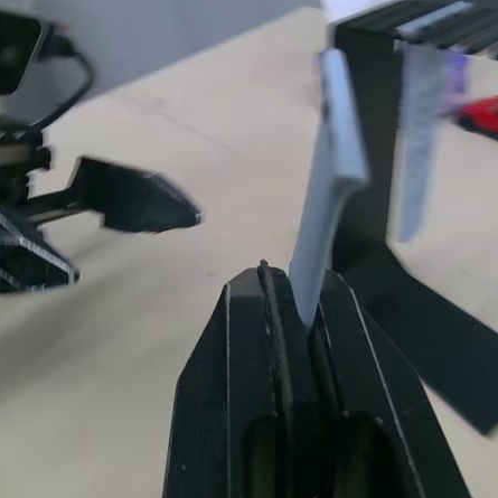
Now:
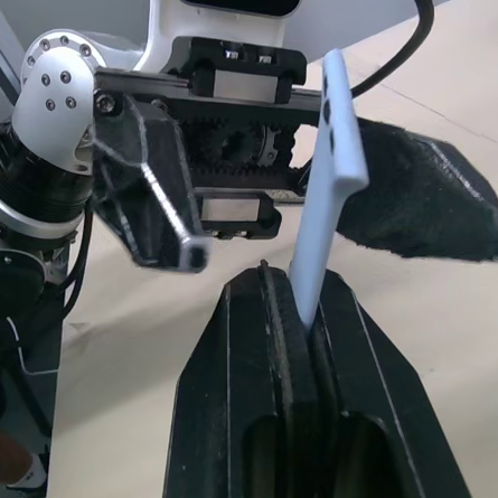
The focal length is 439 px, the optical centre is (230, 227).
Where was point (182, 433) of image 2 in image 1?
on the gripper
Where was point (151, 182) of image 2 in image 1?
moved
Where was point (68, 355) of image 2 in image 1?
out of view
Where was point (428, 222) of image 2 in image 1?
moved
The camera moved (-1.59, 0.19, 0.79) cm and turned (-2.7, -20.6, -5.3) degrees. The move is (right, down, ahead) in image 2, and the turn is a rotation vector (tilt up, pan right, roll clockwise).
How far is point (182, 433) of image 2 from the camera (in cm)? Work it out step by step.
Match in image 1: it moves with the camera, so can't triangulate
Estimated depth ≈ 5.8 cm
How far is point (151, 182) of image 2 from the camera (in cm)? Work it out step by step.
Match in image 1: it moved, so can't triangulate
Estimated depth ≈ 7.8 cm
